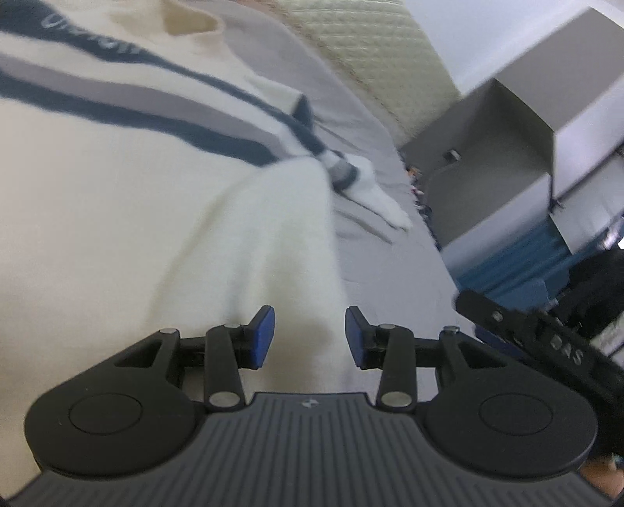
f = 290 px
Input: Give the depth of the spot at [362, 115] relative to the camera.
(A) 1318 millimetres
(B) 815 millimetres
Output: B
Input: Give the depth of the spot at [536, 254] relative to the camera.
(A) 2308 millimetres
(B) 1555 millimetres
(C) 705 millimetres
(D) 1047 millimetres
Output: B
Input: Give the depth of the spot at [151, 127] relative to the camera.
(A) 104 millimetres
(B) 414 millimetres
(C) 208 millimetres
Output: C
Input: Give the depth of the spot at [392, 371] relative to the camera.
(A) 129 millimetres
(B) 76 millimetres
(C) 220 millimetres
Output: B
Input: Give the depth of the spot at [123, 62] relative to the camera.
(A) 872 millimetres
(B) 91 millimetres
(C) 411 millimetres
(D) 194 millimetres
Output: D
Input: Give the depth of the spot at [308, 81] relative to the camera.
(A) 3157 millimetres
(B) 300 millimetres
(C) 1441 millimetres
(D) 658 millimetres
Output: D
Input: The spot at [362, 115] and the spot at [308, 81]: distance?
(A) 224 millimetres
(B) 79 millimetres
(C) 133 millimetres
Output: A
